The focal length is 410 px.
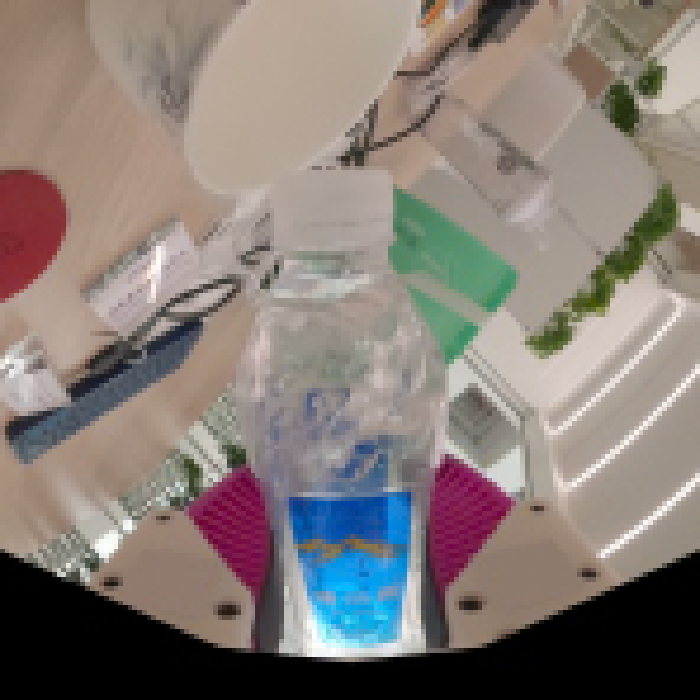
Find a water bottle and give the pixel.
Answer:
(342, 423)

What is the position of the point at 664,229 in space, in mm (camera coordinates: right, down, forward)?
(2374, -795, 2325)

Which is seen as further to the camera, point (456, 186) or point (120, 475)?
point (456, 186)

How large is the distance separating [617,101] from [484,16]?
3112 millimetres

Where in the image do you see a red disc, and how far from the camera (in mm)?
(2, 229), 146 mm

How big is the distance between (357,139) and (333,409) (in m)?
0.356

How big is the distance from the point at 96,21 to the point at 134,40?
36 millimetres

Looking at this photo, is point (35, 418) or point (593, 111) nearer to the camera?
point (35, 418)

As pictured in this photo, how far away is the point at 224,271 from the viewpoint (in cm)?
39.3

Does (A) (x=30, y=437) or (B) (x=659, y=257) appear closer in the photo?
(A) (x=30, y=437)

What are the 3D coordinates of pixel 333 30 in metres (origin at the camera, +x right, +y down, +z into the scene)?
(-0.006, -0.103, 0.106)

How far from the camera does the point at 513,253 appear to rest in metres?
2.688

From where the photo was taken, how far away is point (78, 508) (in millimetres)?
731

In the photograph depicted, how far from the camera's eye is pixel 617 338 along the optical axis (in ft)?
18.895

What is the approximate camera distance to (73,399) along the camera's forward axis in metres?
0.346

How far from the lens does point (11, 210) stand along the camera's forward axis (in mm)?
143

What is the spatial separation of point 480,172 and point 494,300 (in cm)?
16.9

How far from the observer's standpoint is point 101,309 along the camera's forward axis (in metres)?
0.267

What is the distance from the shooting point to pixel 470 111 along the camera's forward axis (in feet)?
1.457

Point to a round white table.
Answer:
(309, 54)
